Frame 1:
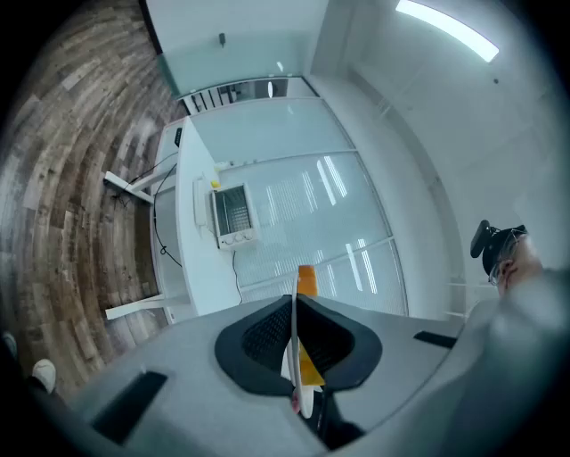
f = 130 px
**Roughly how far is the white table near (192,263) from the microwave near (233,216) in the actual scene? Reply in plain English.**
~62.0 cm

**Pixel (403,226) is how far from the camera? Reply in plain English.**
Maybe 127.2 cm.

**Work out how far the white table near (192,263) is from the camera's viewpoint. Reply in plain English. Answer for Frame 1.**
Close to 48.4 cm.

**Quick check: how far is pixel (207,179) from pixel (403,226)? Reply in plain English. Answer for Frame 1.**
Estimated: 197.4 cm.

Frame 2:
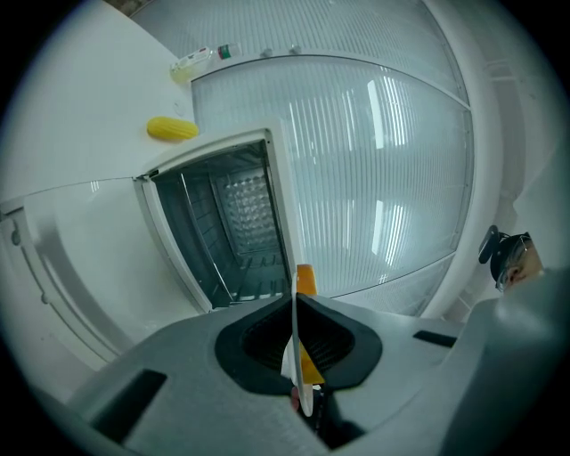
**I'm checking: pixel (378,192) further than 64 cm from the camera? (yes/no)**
no

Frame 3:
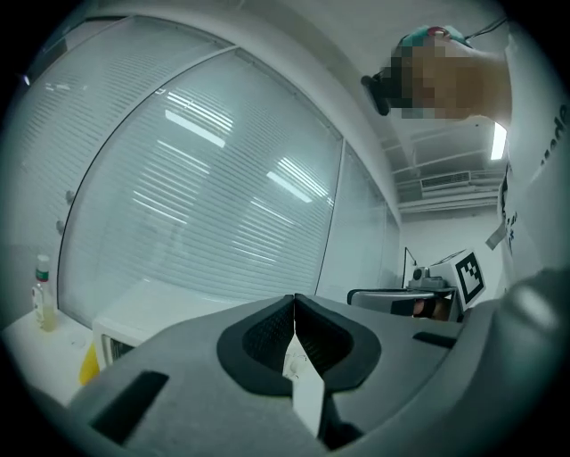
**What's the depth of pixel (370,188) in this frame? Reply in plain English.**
Estimated at 130.5 cm.

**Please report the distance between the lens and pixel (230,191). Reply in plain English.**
Somewhere near 45.0 cm.

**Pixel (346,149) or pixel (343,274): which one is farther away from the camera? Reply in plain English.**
Pixel (346,149) is the more distant one.

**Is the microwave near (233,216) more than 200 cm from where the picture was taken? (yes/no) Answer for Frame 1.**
no

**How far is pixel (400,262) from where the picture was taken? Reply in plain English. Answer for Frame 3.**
Around 189.7 cm.

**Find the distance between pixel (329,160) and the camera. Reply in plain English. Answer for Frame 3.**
Roughly 84.0 cm from the viewpoint.

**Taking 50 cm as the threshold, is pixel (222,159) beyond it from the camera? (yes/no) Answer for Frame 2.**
no

